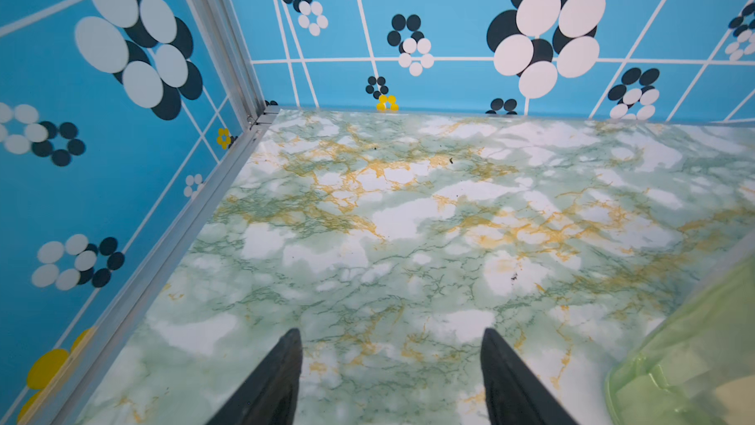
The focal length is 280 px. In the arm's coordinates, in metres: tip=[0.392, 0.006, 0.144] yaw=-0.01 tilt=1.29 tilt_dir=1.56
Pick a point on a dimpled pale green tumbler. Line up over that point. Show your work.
Dimpled pale green tumbler: pixel (687, 388)
Going straight down, the gripper lands at: (386, 423)
Error right in the picture ≈ 0.157 m
Error up in the picture ≈ 0.004 m
Picture right, in the arm's axes = (cos(yaw), sin(yaw)) = (cos(-0.01), sin(-0.01)) = (1.000, -0.010)
Picture up, in the arm's axes = (-sin(yaw), cos(yaw)) = (0.010, 1.000)
Move = error right × picture right + error up × picture up = 0.157 × (1.000, -0.010) + 0.004 × (0.010, 1.000) = (0.157, 0.002) m
Goal = tip + move = (0.392, 0.006) + (0.157, 0.002) = (0.549, 0.008) m
Length of the move = √(0.157² + 0.002²) = 0.157 m
Already lined up (within 0.02 m)? 0.157 ≥ 0.02, so no
